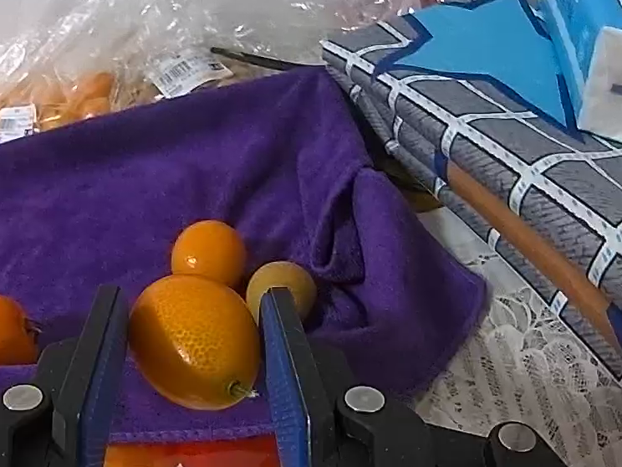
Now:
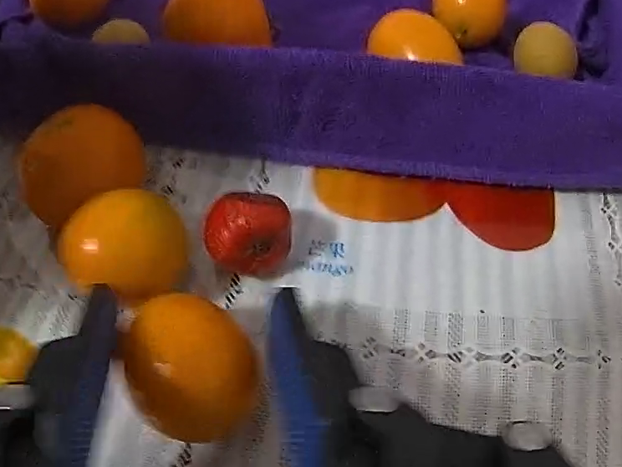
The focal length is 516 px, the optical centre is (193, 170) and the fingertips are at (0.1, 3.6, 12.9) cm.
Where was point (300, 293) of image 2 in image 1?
out of view
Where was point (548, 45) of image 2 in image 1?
[273, 290]
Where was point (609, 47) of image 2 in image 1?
[361, 254]
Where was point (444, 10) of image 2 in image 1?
[183, 273]
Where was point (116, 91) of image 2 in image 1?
out of view
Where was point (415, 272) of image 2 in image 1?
out of view
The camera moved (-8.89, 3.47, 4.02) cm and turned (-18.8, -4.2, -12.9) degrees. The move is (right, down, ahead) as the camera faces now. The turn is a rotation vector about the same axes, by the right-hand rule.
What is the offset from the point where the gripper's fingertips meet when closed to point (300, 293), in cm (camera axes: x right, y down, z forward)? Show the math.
In image 1: out of view, so can't triangulate
Depth ≈ 14.0 cm
Right of the camera = (x - centre x) × depth / focal length = (300 - 193) × 14.0 / 516 = 2.9 cm
Down from the camera = (y - centre y) × depth / focal length = (293 - 170) × 14.0 / 516 = 3.3 cm
From the fingertips = (right, down, depth) - fingertips = (2.9, 3.3, 14.0) - (0.1, 3.6, 12.9) = (2.8, -0.3, 1.1) cm
If I closed now, would that point be between the fingertips? maybe
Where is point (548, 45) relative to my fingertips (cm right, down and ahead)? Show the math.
In image 1: (273, 290)
Lens distortion: too large to triangulate
Depth ≈ 15.0 cm
Right of the camera ≈ 12.8 cm
Down from the camera ≈ -4.5 cm
From the fingertips = (right, down, depth) - fingertips = (12.8, -4.5, 15.0) - (0.1, 3.6, 12.9) = (12.7, -8.1, 2.1) cm
If I closed now, would that point be between the fingertips? no
